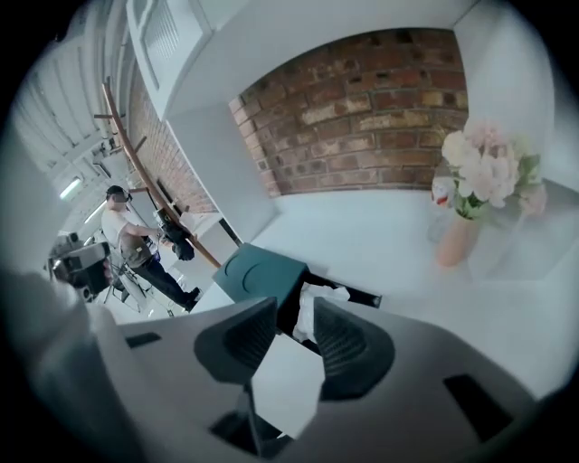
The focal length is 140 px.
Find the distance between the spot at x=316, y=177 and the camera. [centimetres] ~52.5 centimetres
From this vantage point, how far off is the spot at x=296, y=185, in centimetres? ~59.9 centimetres
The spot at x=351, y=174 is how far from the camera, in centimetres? ~44.8 centimetres
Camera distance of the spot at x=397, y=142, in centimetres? ~30.4 centimetres
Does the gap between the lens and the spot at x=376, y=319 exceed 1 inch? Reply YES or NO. YES
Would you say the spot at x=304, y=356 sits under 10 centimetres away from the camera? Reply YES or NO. NO
